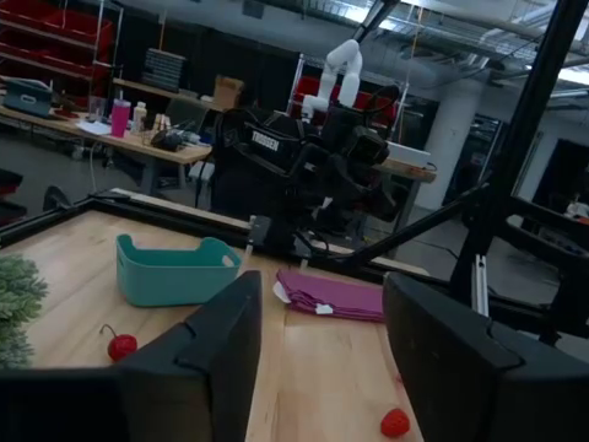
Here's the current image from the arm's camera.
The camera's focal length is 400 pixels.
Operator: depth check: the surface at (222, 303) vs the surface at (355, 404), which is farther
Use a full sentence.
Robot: Measured from the camera, the farther of the surface at (222, 303) and the surface at (355, 404) is the surface at (355, 404).
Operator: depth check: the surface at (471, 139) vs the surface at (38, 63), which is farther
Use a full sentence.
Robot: Measured from the camera, the farther of the surface at (471, 139) and the surface at (38, 63) is the surface at (471, 139).
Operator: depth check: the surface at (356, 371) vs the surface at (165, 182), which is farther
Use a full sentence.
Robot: Measured from the camera, the farther of the surface at (356, 371) and the surface at (165, 182) is the surface at (165, 182).
